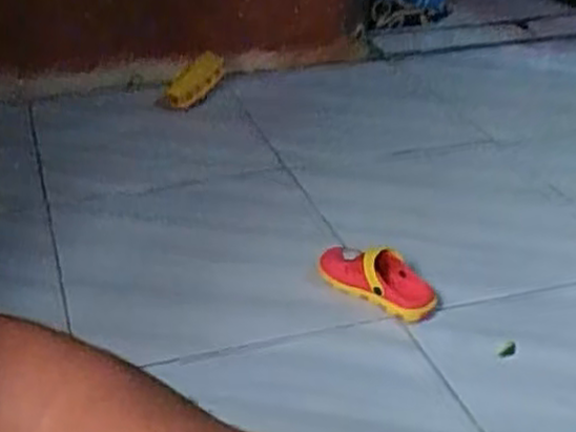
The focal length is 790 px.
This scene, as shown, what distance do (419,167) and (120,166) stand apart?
525mm

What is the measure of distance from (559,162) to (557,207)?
15.8 centimetres

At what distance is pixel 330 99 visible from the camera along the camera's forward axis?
1.542 metres

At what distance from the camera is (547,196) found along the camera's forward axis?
4.197 feet

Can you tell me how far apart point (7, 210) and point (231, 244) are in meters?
0.407

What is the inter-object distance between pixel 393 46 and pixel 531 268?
0.692 metres

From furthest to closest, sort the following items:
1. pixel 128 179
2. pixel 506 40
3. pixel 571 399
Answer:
pixel 506 40
pixel 128 179
pixel 571 399

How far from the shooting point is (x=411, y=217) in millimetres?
1284

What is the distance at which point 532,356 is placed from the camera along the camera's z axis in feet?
3.143

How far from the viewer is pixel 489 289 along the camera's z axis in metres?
1.048

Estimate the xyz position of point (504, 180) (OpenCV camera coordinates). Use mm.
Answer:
(357, -61, 1352)

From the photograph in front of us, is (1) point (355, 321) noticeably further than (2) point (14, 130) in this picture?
No

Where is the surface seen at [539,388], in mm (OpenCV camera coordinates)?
(280, 192, 924)

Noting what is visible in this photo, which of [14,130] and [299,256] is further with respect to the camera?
[14,130]

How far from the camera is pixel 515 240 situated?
116.8 centimetres

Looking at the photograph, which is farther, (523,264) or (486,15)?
(486,15)

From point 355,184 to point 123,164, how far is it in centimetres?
41.2

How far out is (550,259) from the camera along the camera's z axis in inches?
43.60

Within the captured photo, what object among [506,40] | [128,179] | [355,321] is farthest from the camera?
[506,40]

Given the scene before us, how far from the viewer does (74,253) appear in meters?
1.260

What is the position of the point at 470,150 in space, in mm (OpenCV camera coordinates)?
(316, -115, 1408)

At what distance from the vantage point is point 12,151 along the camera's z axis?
1.373 metres

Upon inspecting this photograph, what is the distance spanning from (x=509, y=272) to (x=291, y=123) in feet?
1.809
